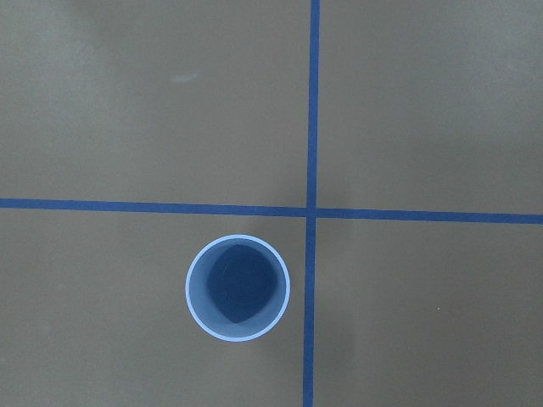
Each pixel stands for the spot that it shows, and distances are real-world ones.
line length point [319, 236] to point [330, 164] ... 77 millimetres
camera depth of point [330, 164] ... 415 millimetres
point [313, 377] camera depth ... 389 millimetres
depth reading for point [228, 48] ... 429 millimetres
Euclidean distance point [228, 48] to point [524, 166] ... 341 millimetres
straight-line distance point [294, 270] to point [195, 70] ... 238 millimetres
